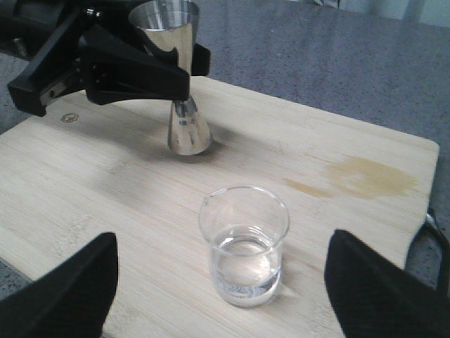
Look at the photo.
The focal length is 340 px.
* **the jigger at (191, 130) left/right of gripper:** left
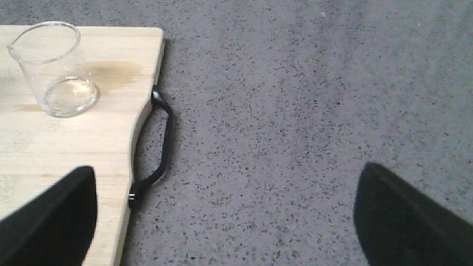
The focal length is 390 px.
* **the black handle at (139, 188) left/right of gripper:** left
